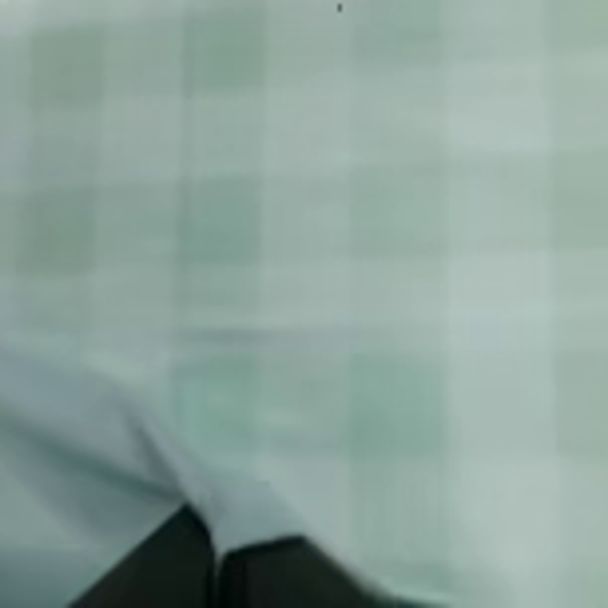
<question>How much more distant from the viewpoint is point (407, 578) than point (137, 582) in centimeters?</question>
<answer>20.9</answer>
<question>Depth estimate for point (498, 566), please. I need it in centimeters.</question>
<answer>34.3</answer>
<question>Which is farther away in this picture, point (228, 574) or point (347, 550)?</question>
<answer>point (347, 550)</answer>
<question>depth from camera for point (343, 594)
I need it in centimeters.</question>
<answer>14.1</answer>
